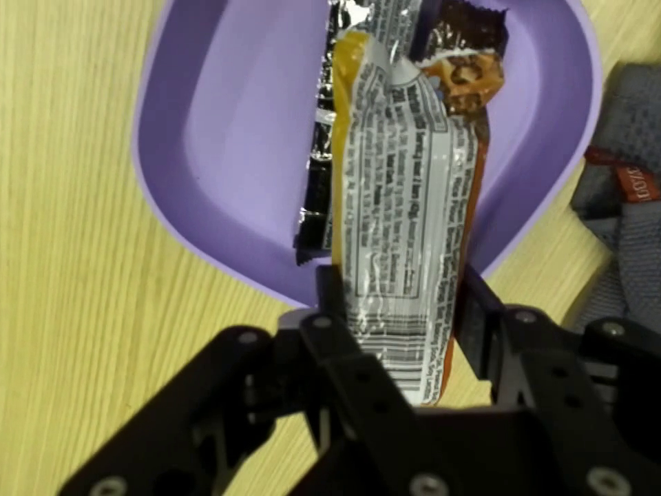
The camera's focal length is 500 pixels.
What's the camera depth reading for the wrapped snack bar located at x=399, y=186?
[A] 0.139 metres [B] 0.843 metres [C] 0.462 metres [D] 0.254 metres
[A]
Say the depth of the red tag located at x=635, y=180.
[A] 0.390 metres [B] 0.239 metres
[B]
I'd like the distance from the camera to the spot at pixel x=382, y=467.
[A] 0.048 metres [B] 0.072 metres
[B]
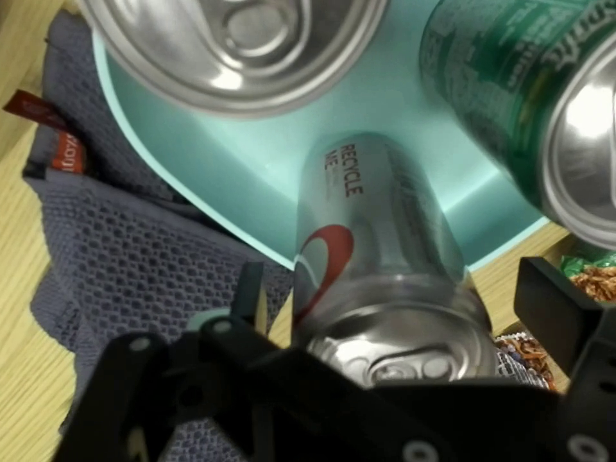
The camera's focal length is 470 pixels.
What's the camera depth reading for the spot at pixel x=31, y=253?
[A] 0.589 metres [B] 0.373 metres [C] 0.150 metres [D] 0.236 metres
[D]
Say the depth of the spot at pixel x=193, y=187.
[A] 0.117 metres [B] 0.186 metres
[B]
I'd like the distance from the camera to the Sprite can located at x=497, y=95.
[A] 0.109 metres [B] 0.070 metres [C] 0.045 metres
[A]
